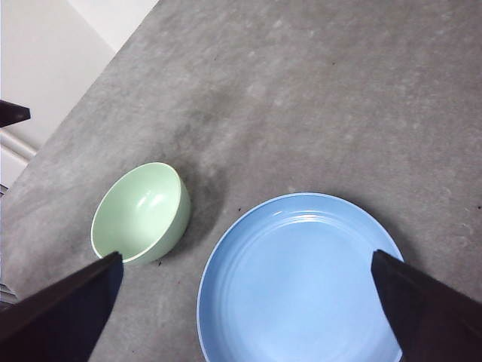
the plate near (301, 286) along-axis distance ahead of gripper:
164 mm
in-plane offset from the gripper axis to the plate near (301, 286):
Right by 52 mm / down by 143 mm
